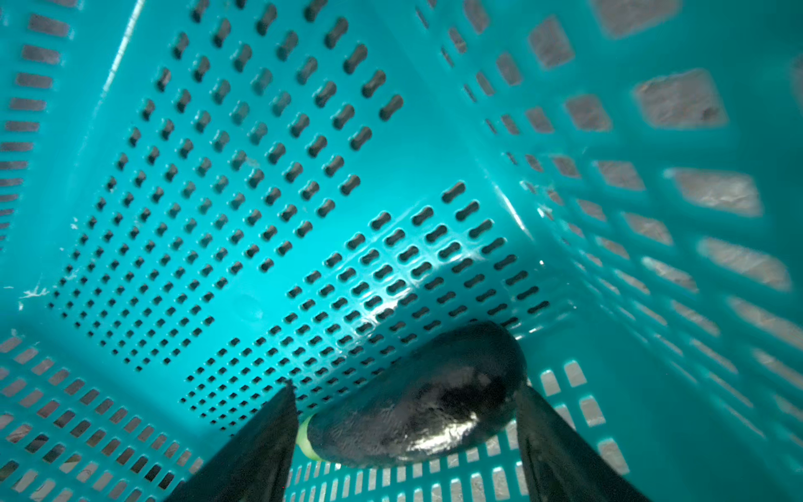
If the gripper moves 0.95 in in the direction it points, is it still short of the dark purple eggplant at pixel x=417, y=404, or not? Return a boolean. false
